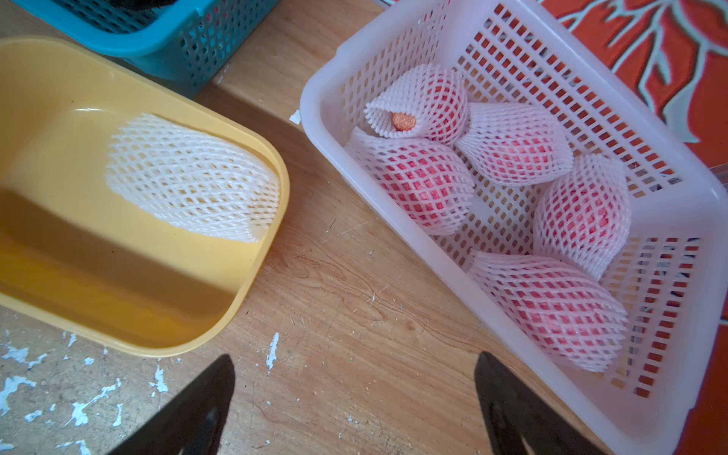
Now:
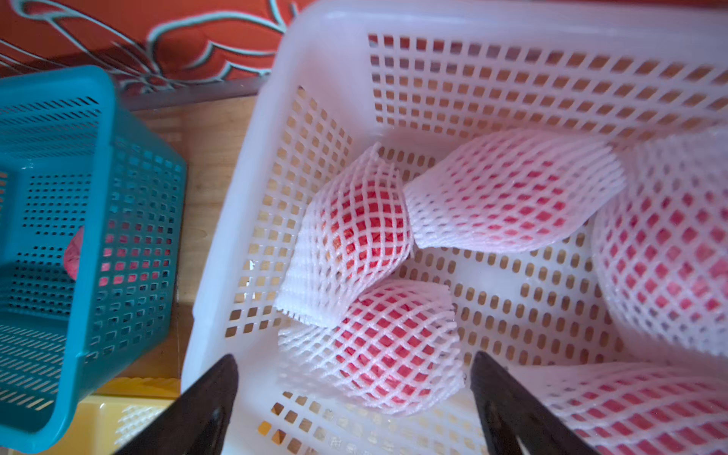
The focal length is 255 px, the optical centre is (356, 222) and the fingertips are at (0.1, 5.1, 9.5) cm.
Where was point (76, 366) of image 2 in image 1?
[189, 16]
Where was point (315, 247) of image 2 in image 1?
[413, 89]
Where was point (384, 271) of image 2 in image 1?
[444, 134]
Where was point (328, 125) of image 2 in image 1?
[437, 37]
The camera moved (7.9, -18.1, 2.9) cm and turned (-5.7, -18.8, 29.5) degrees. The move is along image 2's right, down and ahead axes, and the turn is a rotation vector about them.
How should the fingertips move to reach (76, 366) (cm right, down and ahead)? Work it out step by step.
Match in image 1: (189, 16)
Lens distortion: small, but non-square pixels can throw off triangulation
Depth by eye ≈ 17.4 cm
Right of the camera ≈ -19.1 cm
Down from the camera ≈ 9.2 cm
From the fingertips = (right, down, depth) - fingertips = (-19.1, 9.2, 17.4) - (0.1, 5.1, 9.5) = (-19.2, 4.1, 7.9) cm
Between the fingers? no
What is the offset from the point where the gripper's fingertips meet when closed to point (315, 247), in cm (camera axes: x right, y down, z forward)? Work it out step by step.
Match in image 1: (413, 89)
Lens distortion: small
Without the rotation = (413, 89) rotated by (5.7, 18.8, -29.5) degrees = (417, 6)
Parallax in y = 6 - 247 = -241 px
Pixels from centre = 6 - 222 = -216 px
Depth = (focal length * move down - pixels from centre * move ahead) / parallax = (255 * (-18.1) - (-216) * 2.9) / (-241) = (-4615.5 - (-626.4)) / (-241) = -3989.1 / (-241) = 16.6 cm
Right of the camera = (x - centre x) * depth / focal length = (315 - 356) * 16.6 / 255 = -2.7 cm
Down from the camera = (y - centre y) * depth / focal length = (247 - 222) * 16.6 / 255 = 1.6 cm
From the fingertips = (right, down, depth) - fingertips = (-2.7, 1.6, 16.6) - (0.1, 5.1, 9.5) = (-2.8, -3.5, 7.1) cm
Between the fingers? no
